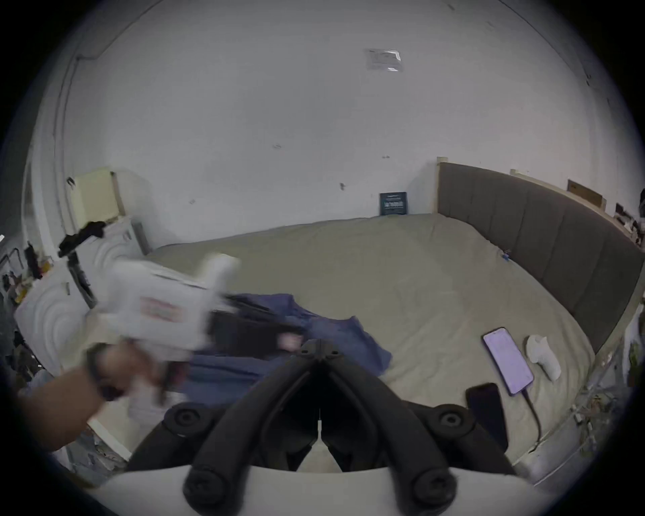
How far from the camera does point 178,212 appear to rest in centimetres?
106.4

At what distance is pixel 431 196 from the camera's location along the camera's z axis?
1.055 meters

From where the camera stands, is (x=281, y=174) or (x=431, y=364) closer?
(x=431, y=364)

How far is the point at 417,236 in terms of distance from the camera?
0.729 m

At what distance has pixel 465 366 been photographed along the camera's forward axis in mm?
261

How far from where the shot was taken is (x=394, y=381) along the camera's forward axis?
0.913ft

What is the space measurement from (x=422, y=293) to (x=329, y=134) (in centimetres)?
91.1

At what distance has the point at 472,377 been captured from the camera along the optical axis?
23.8cm

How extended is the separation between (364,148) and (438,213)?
55.7 cm

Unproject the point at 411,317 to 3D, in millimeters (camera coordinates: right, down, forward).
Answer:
(202, 136, 393)

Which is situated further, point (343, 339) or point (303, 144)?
point (303, 144)

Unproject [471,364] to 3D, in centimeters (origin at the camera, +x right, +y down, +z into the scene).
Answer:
(29.0, 20.7, 26.0)

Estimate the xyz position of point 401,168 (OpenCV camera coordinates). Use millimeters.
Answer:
(463, -527, 983)

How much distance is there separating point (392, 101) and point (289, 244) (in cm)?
98.0

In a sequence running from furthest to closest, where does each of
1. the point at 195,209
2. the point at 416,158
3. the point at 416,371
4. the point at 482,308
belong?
the point at 195,209, the point at 416,158, the point at 482,308, the point at 416,371

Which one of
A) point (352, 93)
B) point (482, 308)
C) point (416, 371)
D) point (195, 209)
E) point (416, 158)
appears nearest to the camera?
point (416, 371)

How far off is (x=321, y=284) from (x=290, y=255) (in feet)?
0.785

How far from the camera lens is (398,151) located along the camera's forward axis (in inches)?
36.70

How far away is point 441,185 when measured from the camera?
0.899 metres

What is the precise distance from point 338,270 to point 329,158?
2.275 feet

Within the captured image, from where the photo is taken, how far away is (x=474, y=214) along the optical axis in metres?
0.656

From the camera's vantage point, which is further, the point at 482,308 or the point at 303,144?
the point at 303,144

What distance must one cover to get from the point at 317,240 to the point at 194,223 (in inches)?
36.14
